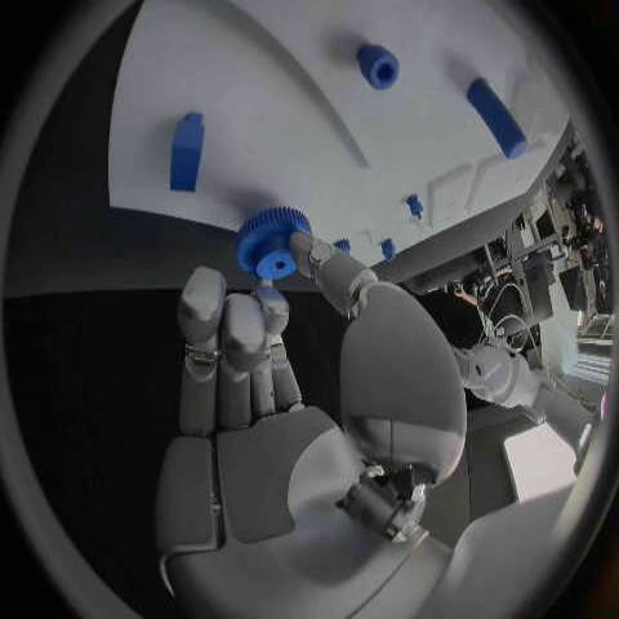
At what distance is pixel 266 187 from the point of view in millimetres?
112

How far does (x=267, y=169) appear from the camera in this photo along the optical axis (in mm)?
97

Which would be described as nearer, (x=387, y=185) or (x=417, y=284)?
(x=387, y=185)

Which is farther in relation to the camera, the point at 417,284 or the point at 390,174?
the point at 417,284

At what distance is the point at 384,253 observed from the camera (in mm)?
244

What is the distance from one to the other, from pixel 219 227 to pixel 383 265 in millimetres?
355

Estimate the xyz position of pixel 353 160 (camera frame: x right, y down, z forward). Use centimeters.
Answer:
(3.5, -8.4, 10.3)

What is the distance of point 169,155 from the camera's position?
0.202 feet

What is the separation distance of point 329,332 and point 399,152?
0.96 m

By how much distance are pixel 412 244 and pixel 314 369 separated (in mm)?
681

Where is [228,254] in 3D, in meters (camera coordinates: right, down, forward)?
(-0.087, -0.050, 0.185)

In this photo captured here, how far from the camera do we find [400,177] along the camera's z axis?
12.2 centimetres

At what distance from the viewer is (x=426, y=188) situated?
0.14 meters

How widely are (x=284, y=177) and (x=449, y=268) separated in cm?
142.5

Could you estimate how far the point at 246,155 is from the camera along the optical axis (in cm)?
8.3

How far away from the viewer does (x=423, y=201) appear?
160 mm

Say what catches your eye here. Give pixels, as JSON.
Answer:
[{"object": "blue gear", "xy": [270, 241]}]

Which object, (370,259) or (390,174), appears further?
(370,259)
